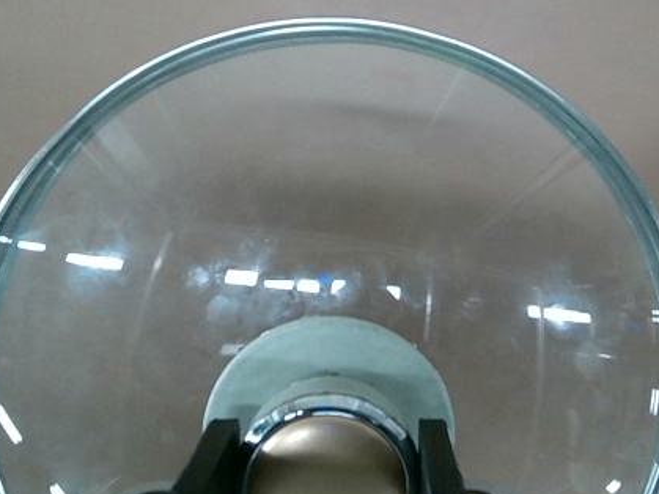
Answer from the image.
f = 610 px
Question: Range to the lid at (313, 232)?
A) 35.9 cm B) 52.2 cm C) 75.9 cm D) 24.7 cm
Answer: A) 35.9 cm

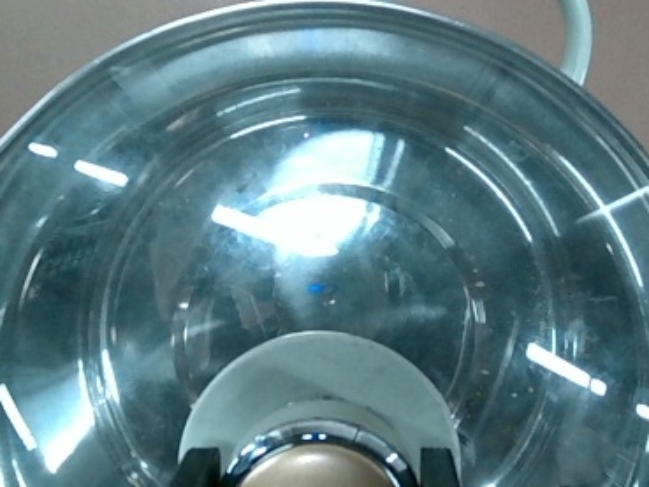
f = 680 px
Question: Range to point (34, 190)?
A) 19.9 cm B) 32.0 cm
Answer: A) 19.9 cm

